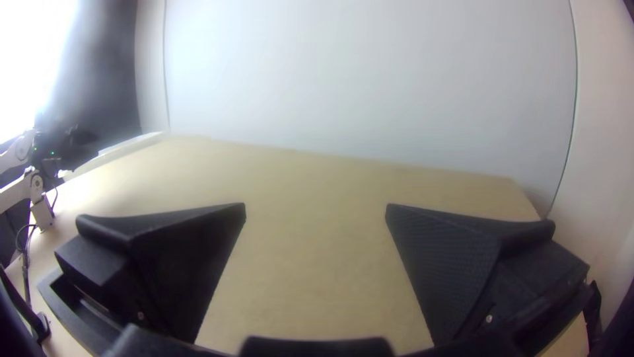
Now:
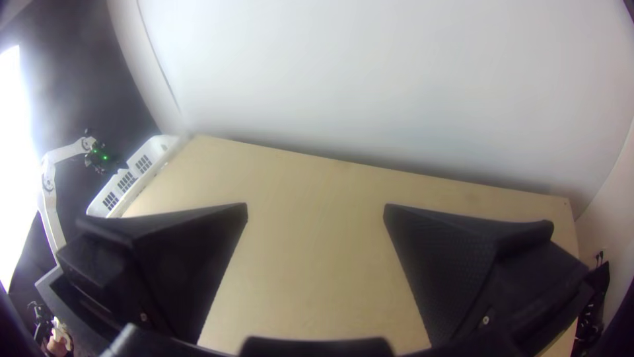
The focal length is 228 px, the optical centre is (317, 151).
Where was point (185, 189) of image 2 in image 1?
[160, 156]
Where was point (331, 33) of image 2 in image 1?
[298, 56]
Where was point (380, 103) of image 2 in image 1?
[329, 110]
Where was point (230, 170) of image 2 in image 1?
[201, 150]
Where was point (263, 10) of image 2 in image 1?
[257, 39]
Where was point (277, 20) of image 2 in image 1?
[265, 46]
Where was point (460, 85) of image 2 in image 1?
[390, 90]
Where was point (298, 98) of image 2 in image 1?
[268, 108]
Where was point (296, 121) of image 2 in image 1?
[263, 131]
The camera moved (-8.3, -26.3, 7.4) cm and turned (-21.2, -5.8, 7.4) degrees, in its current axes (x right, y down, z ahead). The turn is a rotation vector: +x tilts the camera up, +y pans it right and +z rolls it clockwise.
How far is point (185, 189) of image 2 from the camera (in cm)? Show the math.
Match in image 1: (160, 156)
Lens distortion: too large to triangulate
Estimated depth ≈ 56.6 cm
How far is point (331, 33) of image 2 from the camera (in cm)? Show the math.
Match in image 1: (298, 56)
Lens distortion: too large to triangulate
Estimated depth ≈ 46.1 cm
